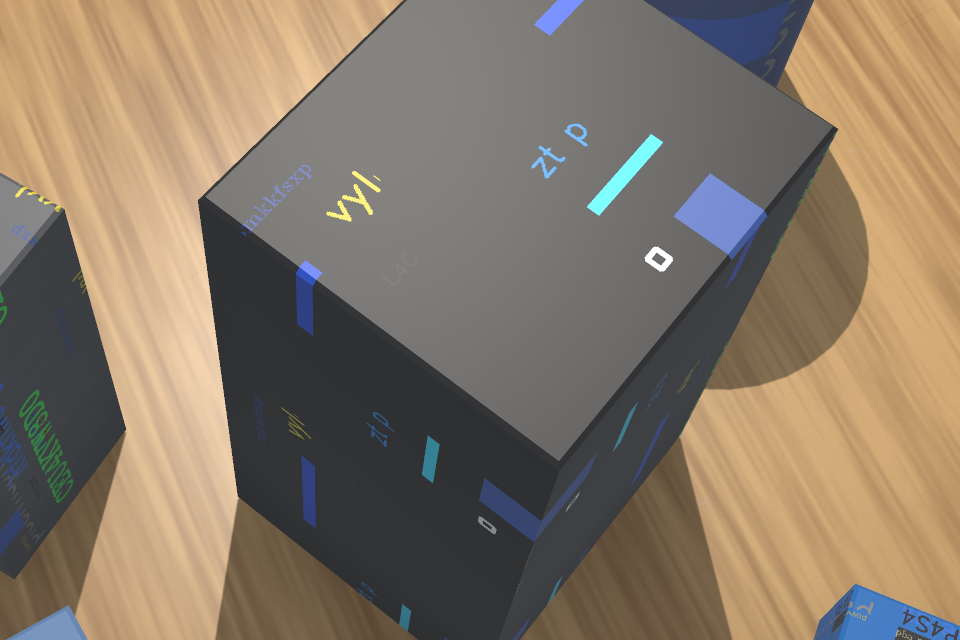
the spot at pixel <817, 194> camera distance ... 39.4 cm
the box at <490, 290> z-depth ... 23.3 cm
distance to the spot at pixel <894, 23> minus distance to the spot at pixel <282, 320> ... 16.8 cm
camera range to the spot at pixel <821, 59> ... 41.1 cm
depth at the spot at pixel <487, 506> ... 25.2 cm
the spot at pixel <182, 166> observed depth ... 38.2 cm
